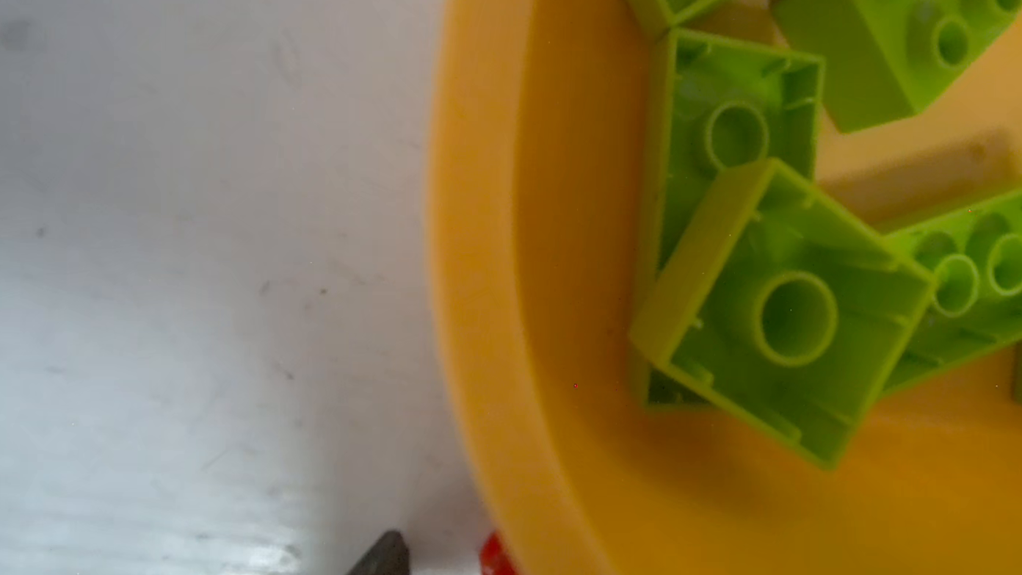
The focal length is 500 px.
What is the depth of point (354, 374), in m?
0.093
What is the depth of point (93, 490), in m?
0.084
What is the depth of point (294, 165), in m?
0.088
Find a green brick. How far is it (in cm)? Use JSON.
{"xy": [992, 241], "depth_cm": 10.9}
